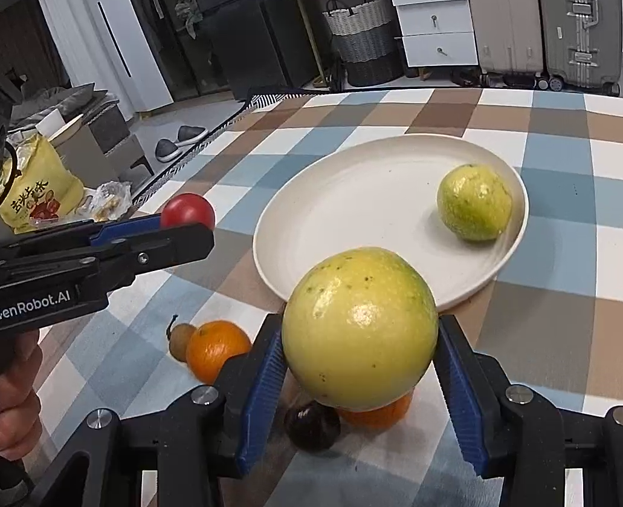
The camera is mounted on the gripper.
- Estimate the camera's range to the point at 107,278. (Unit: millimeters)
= 143
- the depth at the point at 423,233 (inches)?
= 12.0
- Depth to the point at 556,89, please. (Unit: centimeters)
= 152.5
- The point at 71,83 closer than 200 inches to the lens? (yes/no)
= yes
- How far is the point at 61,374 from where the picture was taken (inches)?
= 13.8
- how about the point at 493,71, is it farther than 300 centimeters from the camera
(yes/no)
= no
